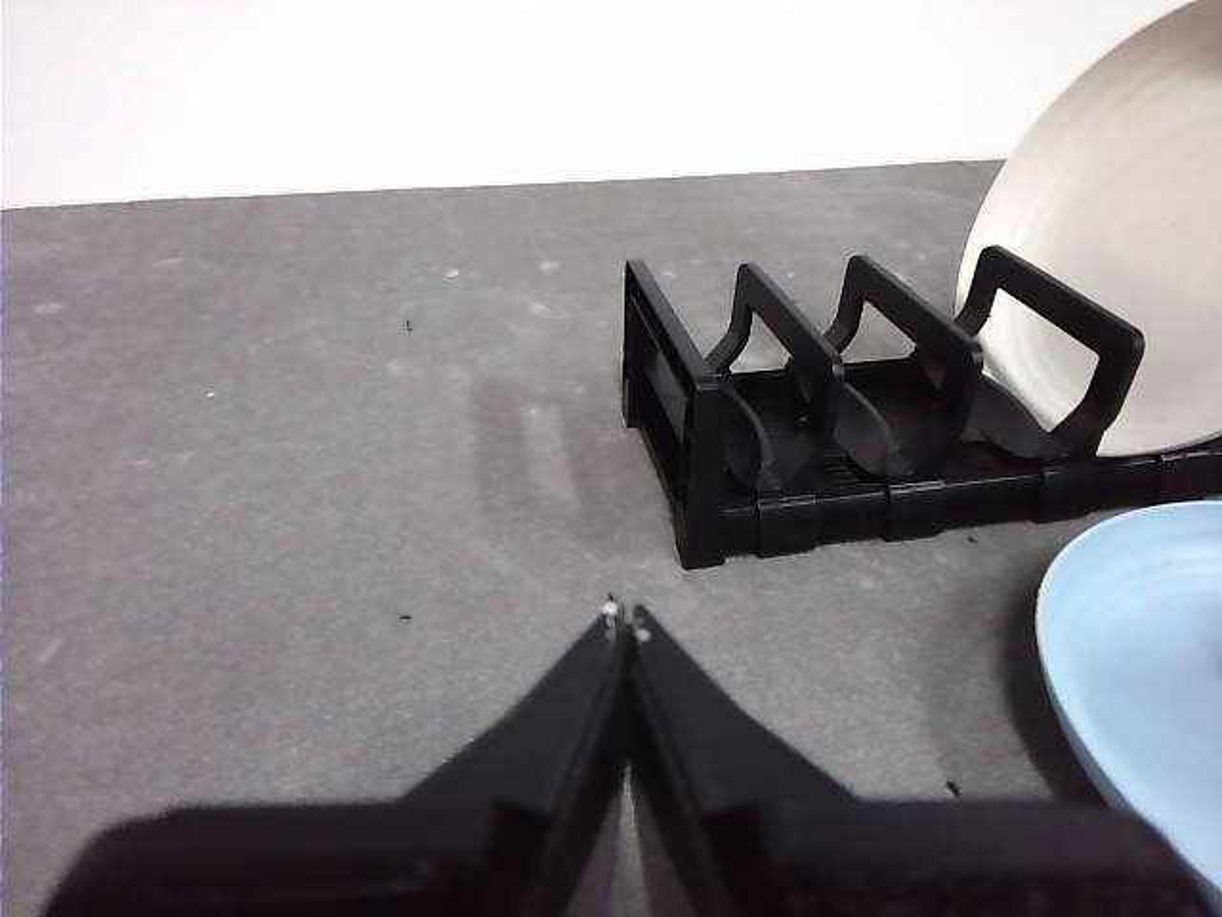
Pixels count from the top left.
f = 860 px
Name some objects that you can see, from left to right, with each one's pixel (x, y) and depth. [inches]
1. black dish rack: [762, 444], 13.6 in
2. white plate: [1116, 191], 15.8 in
3. light blue plate: [1129, 614], 11.7 in

